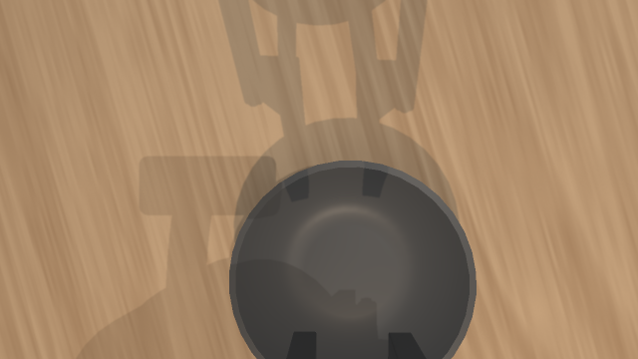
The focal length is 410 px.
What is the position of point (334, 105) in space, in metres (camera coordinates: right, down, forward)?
(0.008, -0.038, 0.206)

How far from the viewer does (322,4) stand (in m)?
0.205

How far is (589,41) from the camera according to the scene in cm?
19.7

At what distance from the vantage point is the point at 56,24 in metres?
0.214

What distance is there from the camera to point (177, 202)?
21.2 cm

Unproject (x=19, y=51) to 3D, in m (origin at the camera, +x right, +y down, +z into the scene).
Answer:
(-0.159, -0.068, 0.215)

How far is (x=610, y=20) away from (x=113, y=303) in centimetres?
28.8

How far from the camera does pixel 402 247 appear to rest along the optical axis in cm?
20.1

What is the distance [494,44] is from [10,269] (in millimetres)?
278

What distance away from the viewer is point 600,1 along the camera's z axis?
197mm

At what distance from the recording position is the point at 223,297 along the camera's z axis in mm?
211

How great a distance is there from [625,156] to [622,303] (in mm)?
72

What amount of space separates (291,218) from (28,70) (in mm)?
161

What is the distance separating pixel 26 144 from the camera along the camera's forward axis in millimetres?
216
